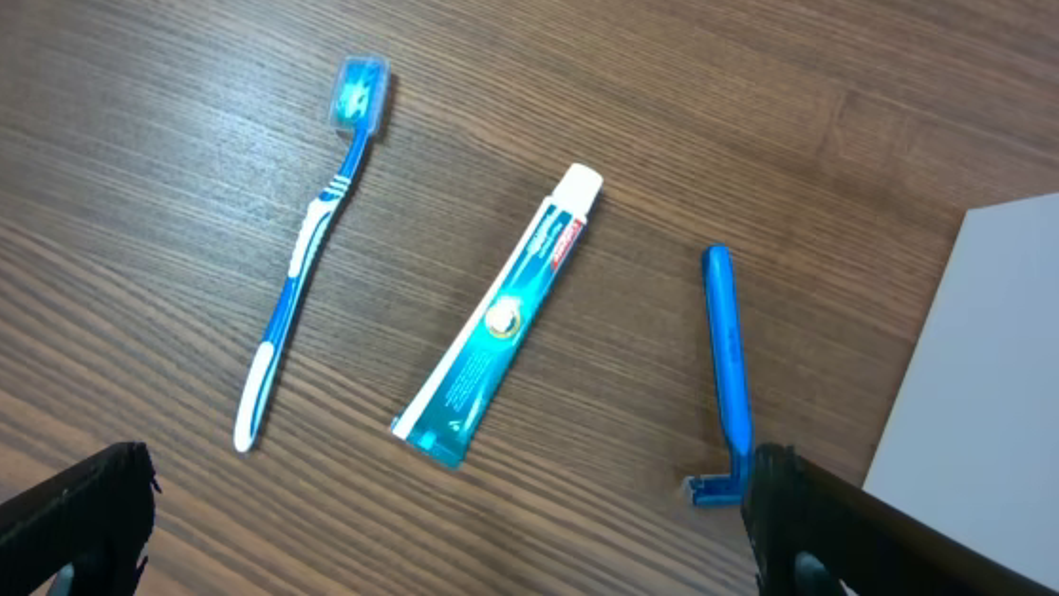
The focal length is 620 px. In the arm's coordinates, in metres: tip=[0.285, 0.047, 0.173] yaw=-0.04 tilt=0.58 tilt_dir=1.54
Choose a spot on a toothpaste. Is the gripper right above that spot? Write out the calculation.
Toothpaste: at (437, 422)
Spot straight below the gripper: (452, 383)
Error right in the picture ≈ -0.006 m
Error up in the picture ≈ -0.017 m
Picture right, in the arm's axes = (cos(yaw), sin(yaw)) = (cos(-0.04), sin(-0.04)) = (0.999, -0.040)
Picture up, in the arm's axes = (-sin(yaw), cos(yaw)) = (0.040, 0.999)
Move = error right × picture right + error up × picture up = -0.006 × (0.999, -0.040) + (-0.017) × (0.040, 0.999) = (-0.007, -0.017) m
Goal = tip + move = (0.285, 0.047) + (-0.007, -0.017) = (0.278, 0.030) m
Distance to move = √((-0.007)² + (-0.017)²) = 0.018 m
Lined up (within 0.02 m)? 0.018 < 0.02, so yes
